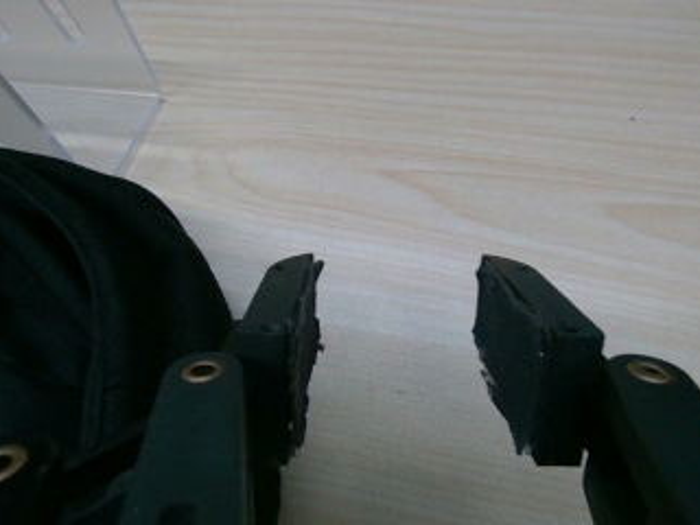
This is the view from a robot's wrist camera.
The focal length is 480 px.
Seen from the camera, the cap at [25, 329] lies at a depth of thirteen centimetres.
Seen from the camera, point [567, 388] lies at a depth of seven centimetres.
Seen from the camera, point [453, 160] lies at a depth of twenty centimetres.
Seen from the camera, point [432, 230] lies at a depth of nineteen centimetres.
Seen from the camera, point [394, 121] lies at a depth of twenty-two centimetres.
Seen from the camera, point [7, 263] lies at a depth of thirteen centimetres.
